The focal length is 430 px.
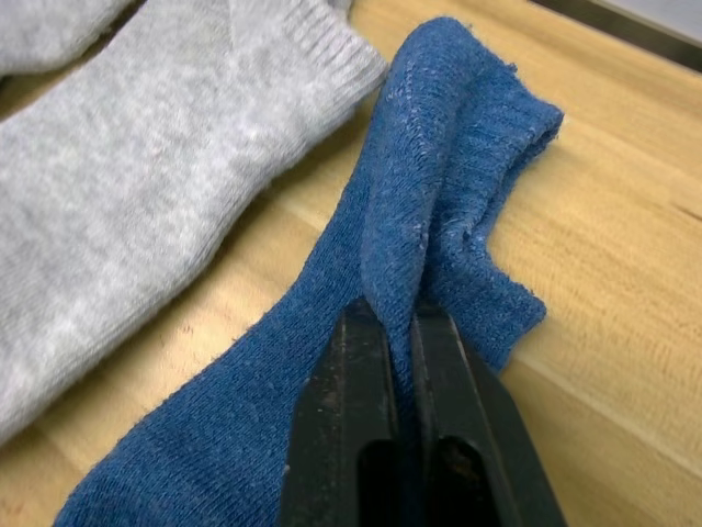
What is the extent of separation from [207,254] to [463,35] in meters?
0.092

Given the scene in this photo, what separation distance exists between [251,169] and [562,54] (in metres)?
0.120

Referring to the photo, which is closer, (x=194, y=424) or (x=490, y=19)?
(x=194, y=424)

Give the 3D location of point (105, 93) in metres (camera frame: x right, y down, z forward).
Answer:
(-0.077, -0.053, 0.134)

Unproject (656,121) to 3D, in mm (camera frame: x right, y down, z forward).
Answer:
(102, -46, 141)

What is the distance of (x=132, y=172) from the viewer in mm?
122

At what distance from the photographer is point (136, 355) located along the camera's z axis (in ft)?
0.388

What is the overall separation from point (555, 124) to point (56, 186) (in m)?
0.143

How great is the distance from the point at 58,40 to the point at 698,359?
0.742 ft

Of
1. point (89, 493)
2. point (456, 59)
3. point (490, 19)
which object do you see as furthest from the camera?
point (490, 19)

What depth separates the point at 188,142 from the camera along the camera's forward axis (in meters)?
0.125

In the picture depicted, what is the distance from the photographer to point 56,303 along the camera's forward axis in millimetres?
109

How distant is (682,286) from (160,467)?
140mm

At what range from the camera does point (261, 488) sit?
8.4cm

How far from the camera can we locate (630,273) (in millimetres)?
121

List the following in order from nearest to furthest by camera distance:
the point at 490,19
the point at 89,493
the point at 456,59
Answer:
the point at 89,493 < the point at 456,59 < the point at 490,19

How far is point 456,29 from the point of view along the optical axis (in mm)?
115

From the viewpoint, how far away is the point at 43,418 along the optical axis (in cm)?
11.4

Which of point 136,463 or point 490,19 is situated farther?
point 490,19

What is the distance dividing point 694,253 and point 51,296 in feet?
0.584

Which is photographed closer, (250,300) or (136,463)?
(136,463)

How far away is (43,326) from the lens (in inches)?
4.18

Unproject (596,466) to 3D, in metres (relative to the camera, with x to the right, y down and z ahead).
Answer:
(0.060, 0.050, 0.104)
